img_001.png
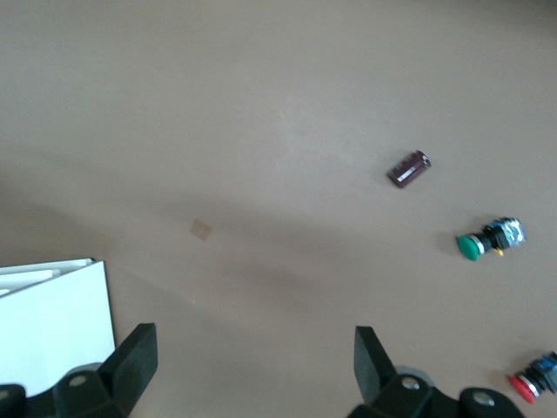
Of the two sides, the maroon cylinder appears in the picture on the right.
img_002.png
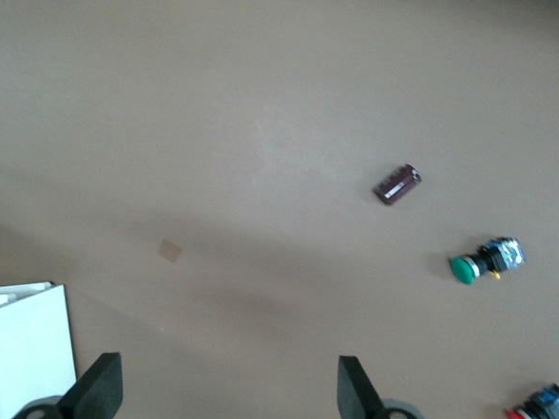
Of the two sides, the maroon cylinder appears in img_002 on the right.
